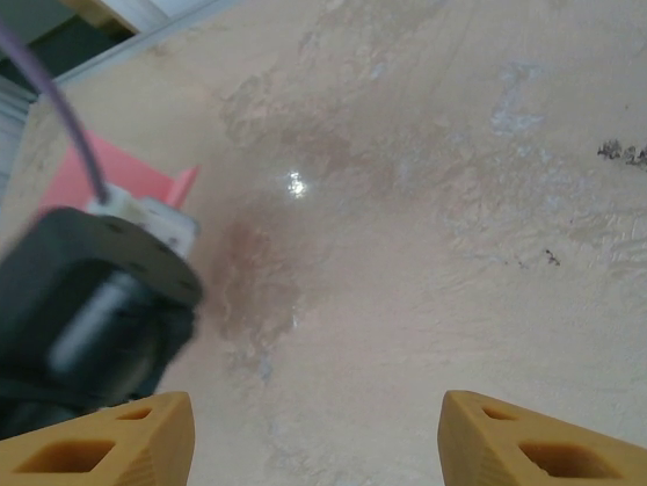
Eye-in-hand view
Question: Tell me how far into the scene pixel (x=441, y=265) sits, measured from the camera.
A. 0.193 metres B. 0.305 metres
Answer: B. 0.305 metres

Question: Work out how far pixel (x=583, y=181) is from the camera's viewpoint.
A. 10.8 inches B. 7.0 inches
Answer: A. 10.8 inches

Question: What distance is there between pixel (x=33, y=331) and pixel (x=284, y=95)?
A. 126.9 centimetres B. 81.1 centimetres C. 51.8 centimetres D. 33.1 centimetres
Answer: D. 33.1 centimetres

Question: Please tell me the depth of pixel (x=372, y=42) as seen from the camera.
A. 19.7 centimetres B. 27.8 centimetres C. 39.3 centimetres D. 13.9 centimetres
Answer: C. 39.3 centimetres

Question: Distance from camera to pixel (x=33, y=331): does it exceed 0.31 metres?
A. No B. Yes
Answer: A. No

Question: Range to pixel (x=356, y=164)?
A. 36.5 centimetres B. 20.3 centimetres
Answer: A. 36.5 centimetres

